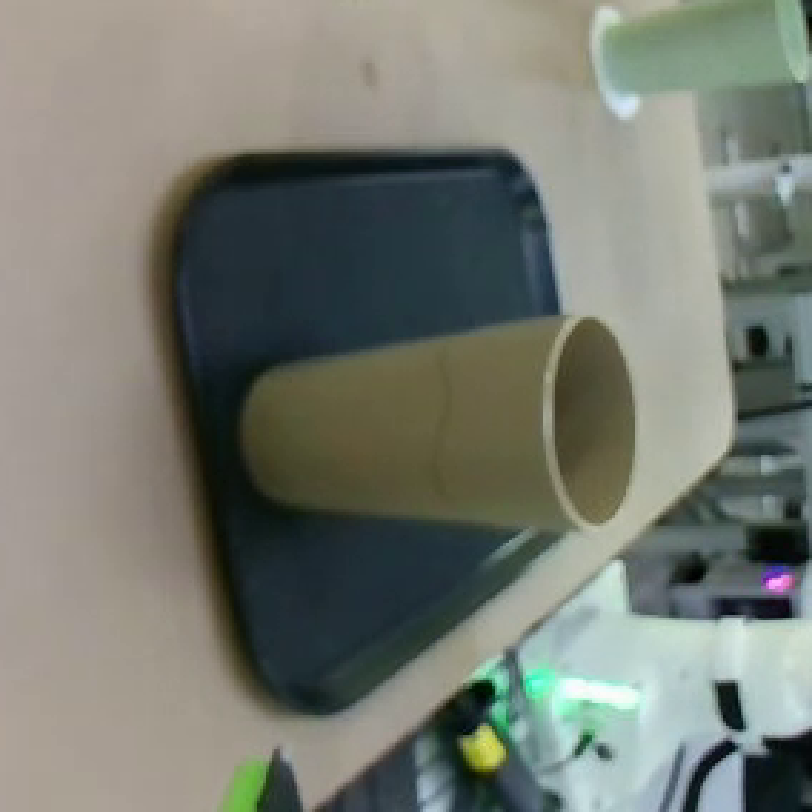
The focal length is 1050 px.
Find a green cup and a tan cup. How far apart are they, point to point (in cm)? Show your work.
Green cup: at (727, 38), depth ≈ 77.1 cm
Tan cup: at (498, 424), depth ≈ 37.1 cm
Offset in the image plane ≈ 32.7 cm
Depth offset = 77.1 - 37.1 = 40.0 cm
Distance = sqrt(offset in the image plane^2 + depth offset^2) = sqrt(32.7^2 + 40.0^2) = 51.7 cm
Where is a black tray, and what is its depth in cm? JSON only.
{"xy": [301, 253], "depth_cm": 49.4}
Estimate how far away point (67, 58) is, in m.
0.373
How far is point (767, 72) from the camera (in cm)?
77.3
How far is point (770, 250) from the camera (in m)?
3.412
